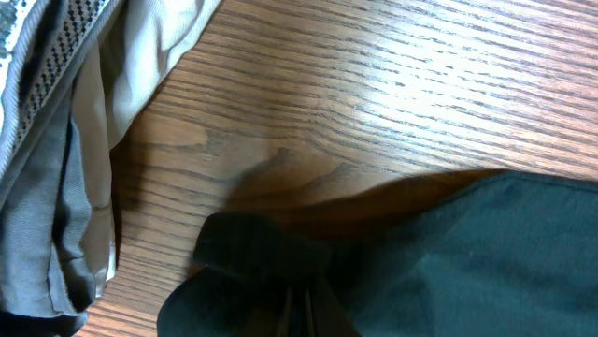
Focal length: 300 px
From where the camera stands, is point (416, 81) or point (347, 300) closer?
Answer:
Point (416, 81).
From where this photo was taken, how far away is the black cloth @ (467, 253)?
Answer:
14.8 centimeters.
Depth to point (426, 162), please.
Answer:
14.1 centimeters.
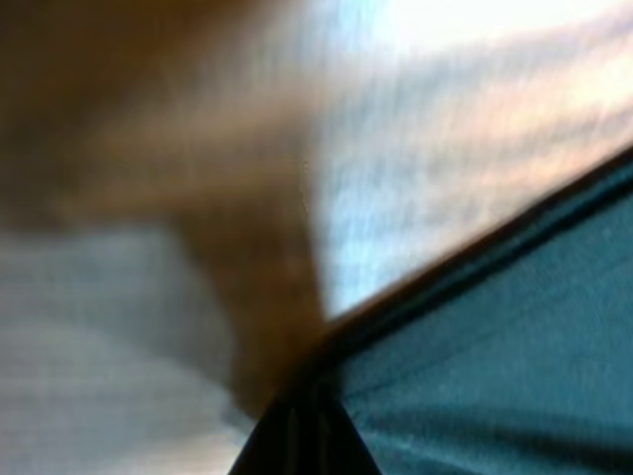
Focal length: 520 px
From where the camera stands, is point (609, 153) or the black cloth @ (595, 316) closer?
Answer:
Point (609, 153).
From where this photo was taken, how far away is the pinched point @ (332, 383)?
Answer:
9.2 centimeters.
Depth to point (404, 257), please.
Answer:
7.5 centimeters.
